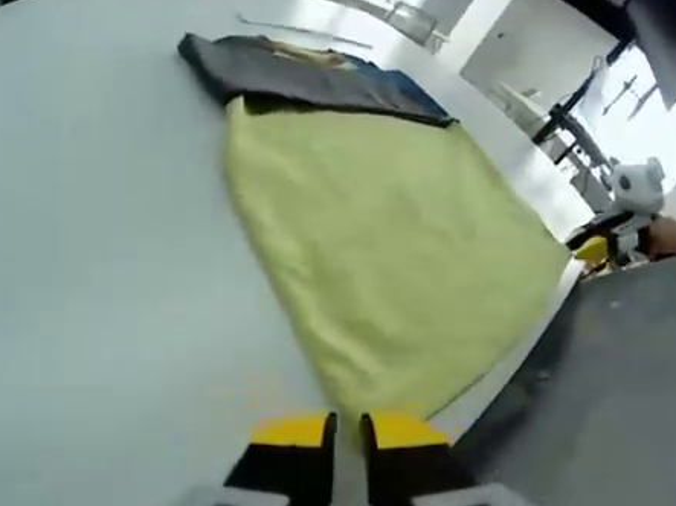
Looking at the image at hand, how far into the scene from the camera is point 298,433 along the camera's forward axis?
9.1cm

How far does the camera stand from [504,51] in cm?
387.0

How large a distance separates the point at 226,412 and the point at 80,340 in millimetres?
68

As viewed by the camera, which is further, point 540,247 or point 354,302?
point 540,247

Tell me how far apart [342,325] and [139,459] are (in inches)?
4.25

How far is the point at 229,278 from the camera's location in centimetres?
14.2

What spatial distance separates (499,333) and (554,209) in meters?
0.367

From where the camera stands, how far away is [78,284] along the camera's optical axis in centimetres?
10.6

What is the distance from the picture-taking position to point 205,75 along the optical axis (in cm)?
24.3

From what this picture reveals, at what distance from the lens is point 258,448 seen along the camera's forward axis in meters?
0.080

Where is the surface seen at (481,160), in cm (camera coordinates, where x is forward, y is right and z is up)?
(36.7, 17.9, 11.9)

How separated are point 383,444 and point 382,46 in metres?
0.749

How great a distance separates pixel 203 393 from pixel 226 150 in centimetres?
14.6

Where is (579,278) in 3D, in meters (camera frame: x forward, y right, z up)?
(0.327, 0.308, -0.026)

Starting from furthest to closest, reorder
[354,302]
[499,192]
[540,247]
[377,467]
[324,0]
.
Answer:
1. [324,0]
2. [499,192]
3. [540,247]
4. [354,302]
5. [377,467]

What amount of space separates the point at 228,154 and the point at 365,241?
10.1 centimetres

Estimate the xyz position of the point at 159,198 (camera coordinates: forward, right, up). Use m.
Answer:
(0.150, -0.094, 0.030)

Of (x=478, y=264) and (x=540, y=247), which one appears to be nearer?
(x=478, y=264)

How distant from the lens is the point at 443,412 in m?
0.143

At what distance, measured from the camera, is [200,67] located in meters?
0.244

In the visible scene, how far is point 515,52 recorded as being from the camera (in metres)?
3.755

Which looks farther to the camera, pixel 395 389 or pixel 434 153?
pixel 434 153

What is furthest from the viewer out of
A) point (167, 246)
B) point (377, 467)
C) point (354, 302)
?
point (354, 302)
